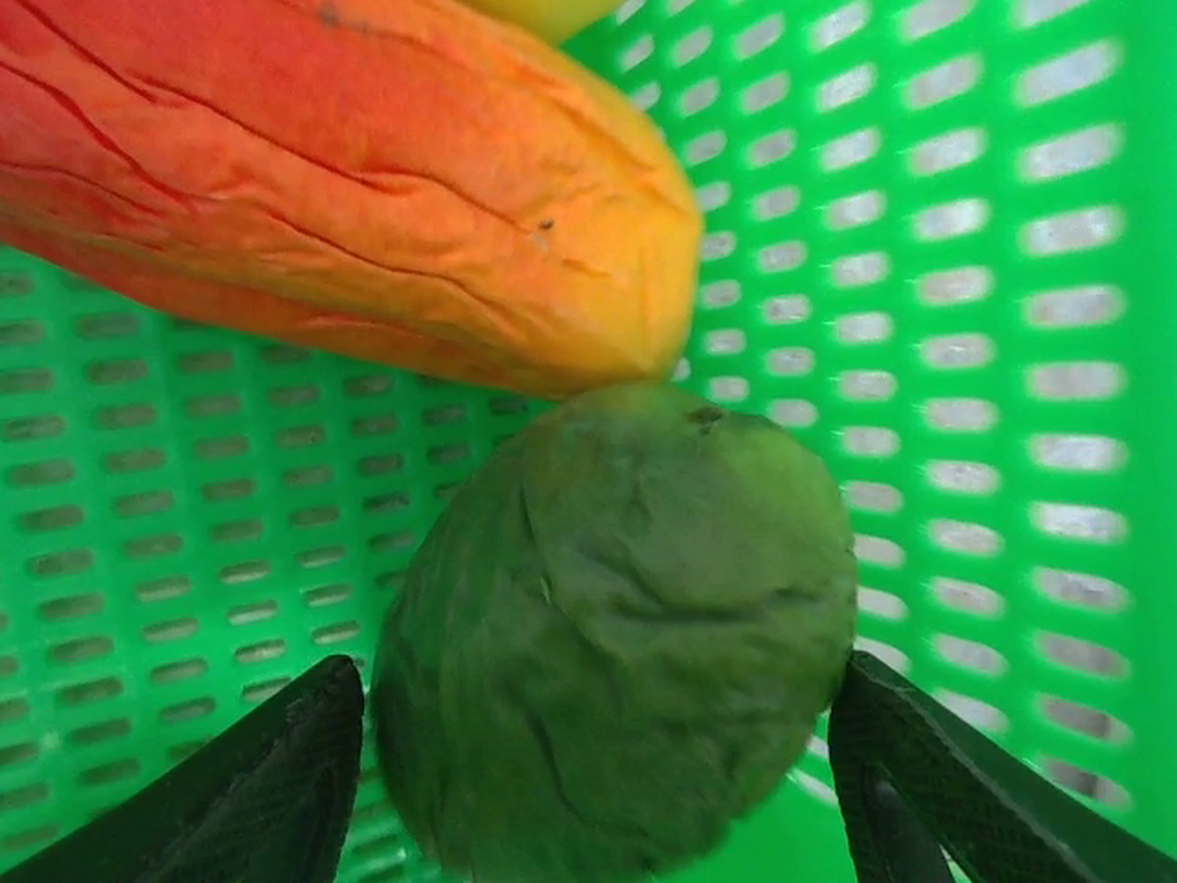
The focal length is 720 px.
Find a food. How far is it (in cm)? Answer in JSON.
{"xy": [618, 626], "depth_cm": 7.5}
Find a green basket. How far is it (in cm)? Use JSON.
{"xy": [938, 179], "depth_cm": 8.1}
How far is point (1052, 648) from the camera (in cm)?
8.1
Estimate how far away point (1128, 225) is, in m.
0.07
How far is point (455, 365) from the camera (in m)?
0.10
